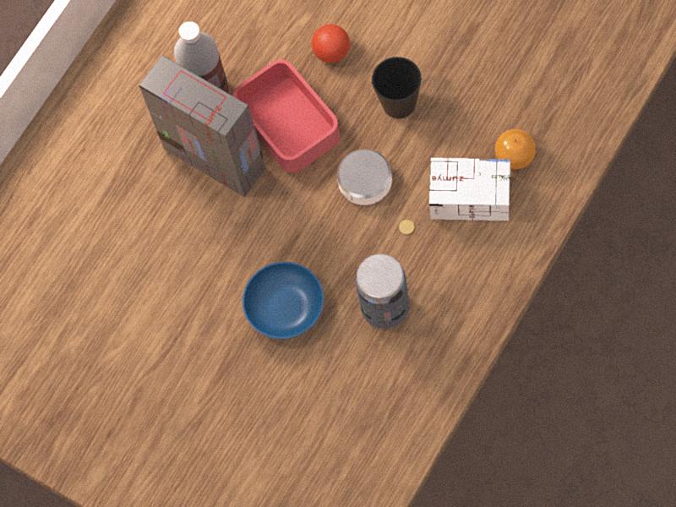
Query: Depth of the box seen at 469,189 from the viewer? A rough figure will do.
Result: 2.9 metres
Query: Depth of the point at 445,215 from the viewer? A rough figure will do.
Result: 2.9 metres
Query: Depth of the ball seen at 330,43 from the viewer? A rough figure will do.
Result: 3.0 metres
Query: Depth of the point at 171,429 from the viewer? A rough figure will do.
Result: 2.9 metres
